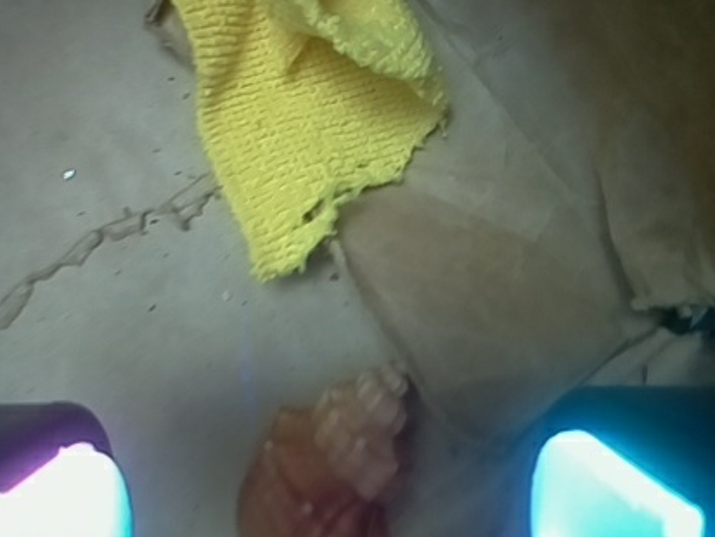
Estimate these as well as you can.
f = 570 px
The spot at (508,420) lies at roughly 12.8 centimetres from the camera.
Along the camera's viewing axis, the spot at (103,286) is 12.3 centimetres out.
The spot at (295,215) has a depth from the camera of 11.5 centimetres.
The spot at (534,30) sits 12.8 centimetres from the camera.
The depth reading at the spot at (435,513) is 12.7 centimetres.
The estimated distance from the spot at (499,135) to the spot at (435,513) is 8.6 centimetres.
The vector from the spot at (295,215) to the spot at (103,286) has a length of 4.7 centimetres.
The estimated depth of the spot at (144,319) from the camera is 12.4 centimetres.
